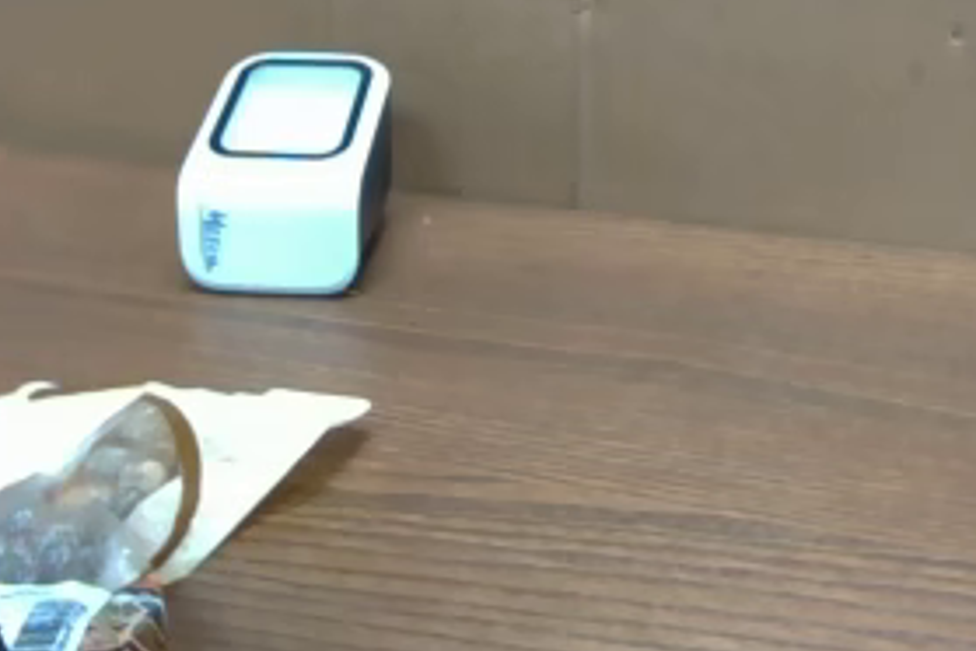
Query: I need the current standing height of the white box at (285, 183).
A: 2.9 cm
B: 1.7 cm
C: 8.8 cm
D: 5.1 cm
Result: C
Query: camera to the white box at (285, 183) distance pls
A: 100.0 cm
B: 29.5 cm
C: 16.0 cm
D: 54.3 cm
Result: D
